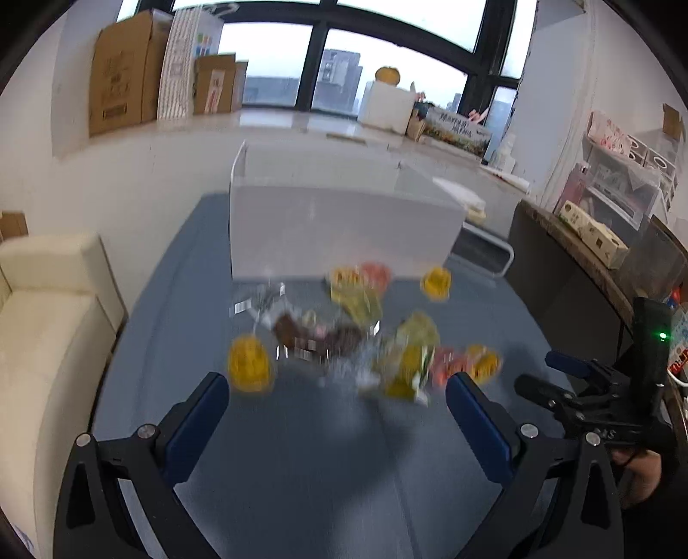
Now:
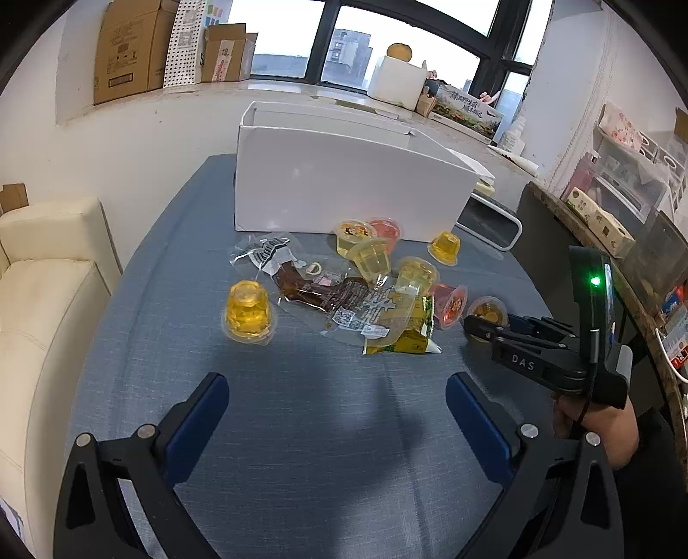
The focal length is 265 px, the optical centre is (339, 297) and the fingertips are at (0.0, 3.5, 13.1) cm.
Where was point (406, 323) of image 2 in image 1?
[398, 370]
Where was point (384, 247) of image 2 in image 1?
[375, 293]
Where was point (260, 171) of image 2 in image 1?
[253, 225]
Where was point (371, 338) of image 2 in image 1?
[364, 387]
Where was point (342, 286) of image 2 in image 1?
[336, 335]
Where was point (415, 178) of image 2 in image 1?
[404, 221]
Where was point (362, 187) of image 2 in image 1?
[352, 233]
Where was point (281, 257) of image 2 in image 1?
[278, 309]
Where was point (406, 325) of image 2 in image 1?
[397, 373]
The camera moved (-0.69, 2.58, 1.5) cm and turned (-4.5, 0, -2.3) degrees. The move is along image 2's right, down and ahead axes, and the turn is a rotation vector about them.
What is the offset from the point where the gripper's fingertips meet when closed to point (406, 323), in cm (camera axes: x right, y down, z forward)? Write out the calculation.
In image 1: (398, 370)
Lens distortion: too large to triangulate
Depth ≈ 20.7 cm
Right of the camera ≈ 5.4 cm
Down from the camera ≈ 2.0 cm
From the fingertips = (right, down, depth) − fingertips = (5.4, 2.0, 20.7) − (0.0, 3.5, 13.1) = (5.4, -1.5, 7.6) cm
Between the fingers? no
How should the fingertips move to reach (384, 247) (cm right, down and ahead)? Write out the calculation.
In image 1: (375, 293)
Lens distortion: small
Corrected for the turn = (375, 293) rotated by (4.5, 0, 2.3) degrees = (376, 274)
Parallax in y = 274 − 247 = 27 px
Pixels from centre = 274 − 297 = -23 px
Depth = (focal length × move down − pixels from centre × move ahead) / parallax = (265 × 2.58 − (-23) × 1.5) / 27 = (683.7 − (-34.5)) / 27 = 718.2 / 27 = 26.6 cm
Right of the camera = (x − centre x) × depth / focal length = (384 − 339) × 26.6 / 265 = 4.5 cm
Down from the camera = (y − centre y) × depth / focal length = (247 − 297) × 26.6 / 265 = -5.0 cm
From the fingertips = (right, down, depth) − fingertips = (4.5, -5.0, 26.6) − (0.0, 3.5, 13.1) = (4.5, -8.5, 13.5) cm
Between the fingers? no
